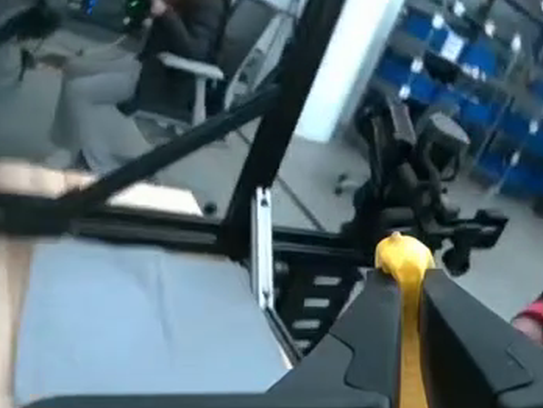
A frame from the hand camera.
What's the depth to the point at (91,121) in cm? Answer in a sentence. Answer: From the lens, the point at (91,121) is about 238.7 cm away.
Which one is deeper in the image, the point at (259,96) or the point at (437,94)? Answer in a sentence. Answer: Between the point at (259,96) and the point at (437,94), the one that lies farther from the camera is the point at (437,94).
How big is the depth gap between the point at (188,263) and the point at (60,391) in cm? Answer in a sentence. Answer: In this image, the point at (188,263) is behind the point at (60,391) by roughly 22.6 cm.
